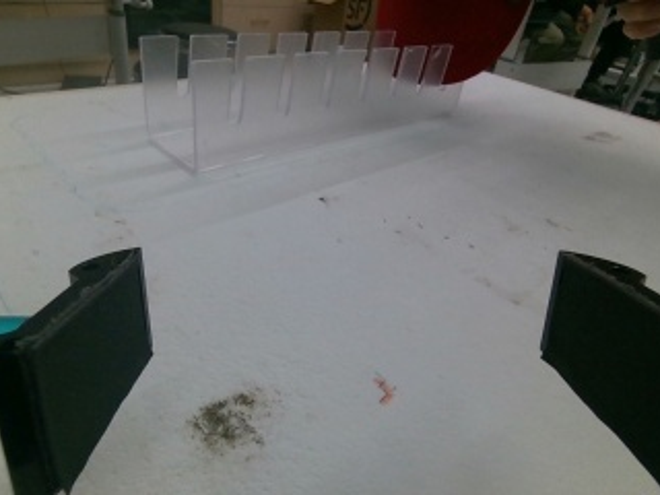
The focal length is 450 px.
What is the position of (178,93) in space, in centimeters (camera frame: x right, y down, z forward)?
(-10.7, -10.8, 30.7)

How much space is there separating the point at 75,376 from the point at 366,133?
33.9 centimetres

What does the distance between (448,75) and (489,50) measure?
0.044 metres

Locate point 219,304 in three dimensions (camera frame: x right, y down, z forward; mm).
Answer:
(-46, 24, 185)

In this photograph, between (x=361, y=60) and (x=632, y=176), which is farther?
(x=632, y=176)

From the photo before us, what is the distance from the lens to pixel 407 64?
14.46 inches

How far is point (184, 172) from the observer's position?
27.7cm

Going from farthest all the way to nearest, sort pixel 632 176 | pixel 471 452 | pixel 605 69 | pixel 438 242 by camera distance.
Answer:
1. pixel 605 69
2. pixel 632 176
3. pixel 438 242
4. pixel 471 452

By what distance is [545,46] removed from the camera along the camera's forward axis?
106.28 inches

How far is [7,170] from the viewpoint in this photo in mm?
246

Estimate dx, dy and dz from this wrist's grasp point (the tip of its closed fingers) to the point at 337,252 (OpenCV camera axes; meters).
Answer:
(0.001, -0.005, 0.115)

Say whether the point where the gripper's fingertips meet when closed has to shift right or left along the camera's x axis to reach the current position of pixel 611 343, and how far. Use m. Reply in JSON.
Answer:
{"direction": "right", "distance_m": 0.048}

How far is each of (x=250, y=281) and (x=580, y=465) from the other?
0.140 metres

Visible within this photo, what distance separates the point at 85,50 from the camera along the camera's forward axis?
1709mm

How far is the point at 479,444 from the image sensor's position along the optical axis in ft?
0.495

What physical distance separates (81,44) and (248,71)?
6.009ft

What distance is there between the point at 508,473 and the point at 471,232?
14.9 cm

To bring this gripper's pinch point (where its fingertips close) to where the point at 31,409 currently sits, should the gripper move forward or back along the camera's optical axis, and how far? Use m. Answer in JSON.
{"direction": "back", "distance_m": 0.058}

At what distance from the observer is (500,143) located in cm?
40.7

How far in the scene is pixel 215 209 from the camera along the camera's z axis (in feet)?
0.807

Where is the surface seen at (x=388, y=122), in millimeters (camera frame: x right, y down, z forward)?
(50, -108, 391)

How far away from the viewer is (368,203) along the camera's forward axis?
0.278m

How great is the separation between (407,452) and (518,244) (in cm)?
16.2

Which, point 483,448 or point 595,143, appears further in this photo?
point 595,143

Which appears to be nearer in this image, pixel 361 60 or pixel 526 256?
pixel 526 256

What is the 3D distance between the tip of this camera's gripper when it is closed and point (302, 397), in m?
0.061

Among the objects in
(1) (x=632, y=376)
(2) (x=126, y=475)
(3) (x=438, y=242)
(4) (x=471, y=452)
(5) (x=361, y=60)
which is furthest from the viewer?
(5) (x=361, y=60)
